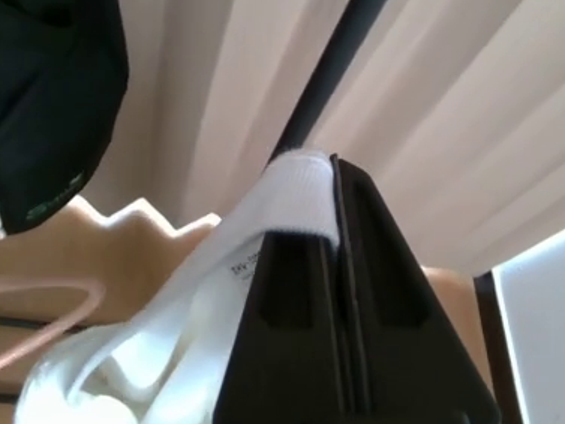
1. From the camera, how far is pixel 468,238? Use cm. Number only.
142.5
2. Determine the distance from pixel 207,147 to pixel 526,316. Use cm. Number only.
104.0
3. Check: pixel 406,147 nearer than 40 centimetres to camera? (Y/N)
N.
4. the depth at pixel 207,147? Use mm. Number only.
1097
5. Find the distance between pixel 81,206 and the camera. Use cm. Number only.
133.9
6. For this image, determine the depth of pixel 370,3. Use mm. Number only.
306
